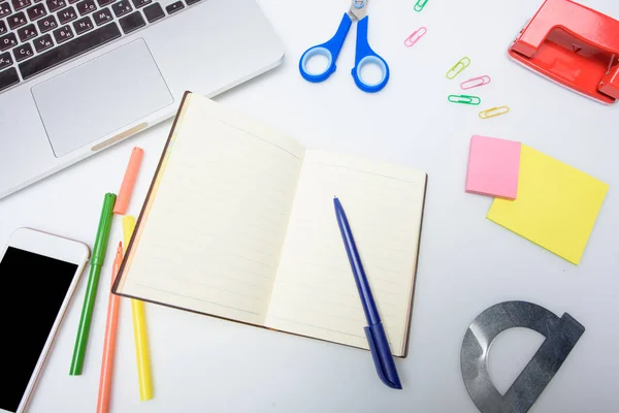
Query: the camera and the blank lined page at pixel <218, 217> more than 60 centimeters apart?
Options: Yes | No
Result: No
Query: Estimate how far from the lens the yellow marker at pixel <139, 330> is.
Options: 69.7 centimeters | 109.0 centimeters | 44.6 centimeters | 170.3 centimeters
Result: 44.6 centimeters
Query: What's the distance to the yellow sticky note at pixel <552, 204> from the camera position?
Options: 221.7 centimeters | 48.5 centimeters | 103.7 centimeters
Result: 48.5 centimeters
Query: camera to the green marker at pixel <92, 284> distance pls
Options: 81.4 centimeters | 145.6 centimeters | 45.5 centimeters | 260.7 centimeters
Result: 45.5 centimeters
